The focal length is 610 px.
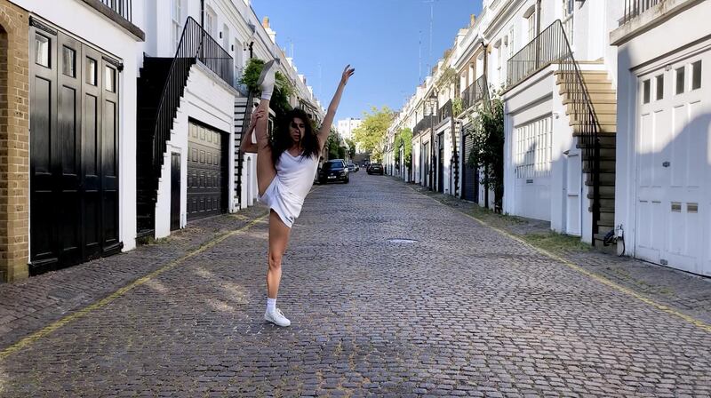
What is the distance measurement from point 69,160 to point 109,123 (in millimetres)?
1462

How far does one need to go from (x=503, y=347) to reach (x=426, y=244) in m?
6.27

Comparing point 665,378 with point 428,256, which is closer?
point 665,378

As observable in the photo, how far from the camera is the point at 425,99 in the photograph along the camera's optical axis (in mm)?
45969

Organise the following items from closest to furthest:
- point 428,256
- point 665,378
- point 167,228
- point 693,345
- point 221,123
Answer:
point 665,378, point 693,345, point 428,256, point 167,228, point 221,123

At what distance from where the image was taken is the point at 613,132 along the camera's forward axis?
12266mm

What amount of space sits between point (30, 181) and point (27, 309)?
1.95 metres

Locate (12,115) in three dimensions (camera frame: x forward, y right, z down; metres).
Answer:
(6.66, -3.76, -0.92)

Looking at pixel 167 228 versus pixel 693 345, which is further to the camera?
pixel 167 228

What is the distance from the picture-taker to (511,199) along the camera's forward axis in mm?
17812

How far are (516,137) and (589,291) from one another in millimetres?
11574

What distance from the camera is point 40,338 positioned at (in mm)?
4785

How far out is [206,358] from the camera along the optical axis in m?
4.23

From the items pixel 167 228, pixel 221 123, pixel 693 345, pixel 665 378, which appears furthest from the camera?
pixel 221 123

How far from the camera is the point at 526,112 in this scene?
1639 centimetres

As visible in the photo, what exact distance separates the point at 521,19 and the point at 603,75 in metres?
6.77

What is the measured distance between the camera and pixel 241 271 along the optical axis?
7.89 metres

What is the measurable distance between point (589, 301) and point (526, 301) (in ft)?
2.19

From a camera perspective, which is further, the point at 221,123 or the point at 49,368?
the point at 221,123

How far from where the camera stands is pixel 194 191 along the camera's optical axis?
15.0m

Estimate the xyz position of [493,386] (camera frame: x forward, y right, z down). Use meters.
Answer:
(3.69, 0.84, 1.14)

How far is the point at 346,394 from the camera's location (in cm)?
353

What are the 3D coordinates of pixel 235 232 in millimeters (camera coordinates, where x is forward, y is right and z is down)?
(12844, -2530, 705)
